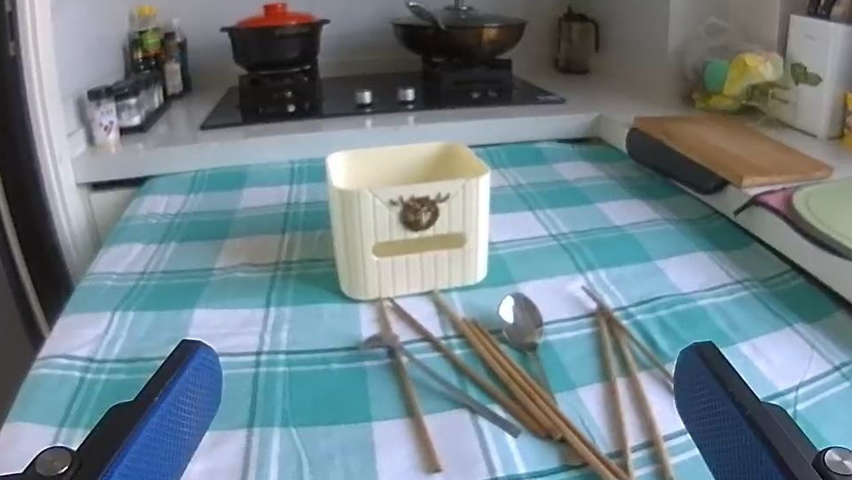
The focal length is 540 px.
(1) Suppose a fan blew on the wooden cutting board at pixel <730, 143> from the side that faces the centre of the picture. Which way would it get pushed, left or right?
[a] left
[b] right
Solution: b
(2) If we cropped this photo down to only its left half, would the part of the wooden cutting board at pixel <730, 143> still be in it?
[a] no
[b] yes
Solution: a
